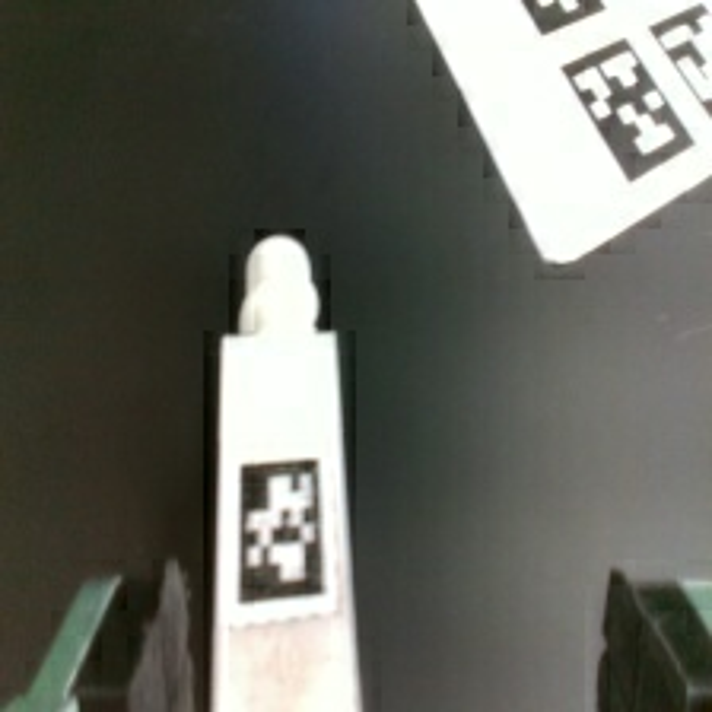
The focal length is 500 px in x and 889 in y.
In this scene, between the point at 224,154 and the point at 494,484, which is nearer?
the point at 494,484

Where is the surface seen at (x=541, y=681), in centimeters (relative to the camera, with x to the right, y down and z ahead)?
(5.2, 5.3, 14.4)

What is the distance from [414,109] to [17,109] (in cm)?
16.3

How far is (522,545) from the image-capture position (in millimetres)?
158

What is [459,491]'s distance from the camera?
0.533 feet

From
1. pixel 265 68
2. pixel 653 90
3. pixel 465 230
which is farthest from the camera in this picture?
pixel 653 90

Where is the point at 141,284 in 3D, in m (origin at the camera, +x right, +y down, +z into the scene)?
(-0.078, -0.013, 0.178)

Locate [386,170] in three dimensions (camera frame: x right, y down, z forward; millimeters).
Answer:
(10, -43, 210)

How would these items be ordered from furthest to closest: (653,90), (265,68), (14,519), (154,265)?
(653,90), (265,68), (154,265), (14,519)

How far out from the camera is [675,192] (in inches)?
8.79

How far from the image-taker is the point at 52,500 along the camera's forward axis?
148mm

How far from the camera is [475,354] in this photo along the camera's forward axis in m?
0.182

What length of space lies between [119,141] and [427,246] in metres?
0.125

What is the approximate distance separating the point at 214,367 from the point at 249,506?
0.189 ft

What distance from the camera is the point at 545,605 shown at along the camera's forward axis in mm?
152

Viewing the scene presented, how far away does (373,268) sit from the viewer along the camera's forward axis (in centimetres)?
19.1

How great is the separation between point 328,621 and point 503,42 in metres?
0.196

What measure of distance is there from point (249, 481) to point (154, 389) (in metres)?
0.060

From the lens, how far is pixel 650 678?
0.073 m

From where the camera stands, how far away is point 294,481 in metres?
0.123

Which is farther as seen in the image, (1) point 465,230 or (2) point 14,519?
(1) point 465,230

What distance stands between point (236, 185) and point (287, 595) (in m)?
0.114

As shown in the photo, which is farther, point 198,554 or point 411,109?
point 411,109
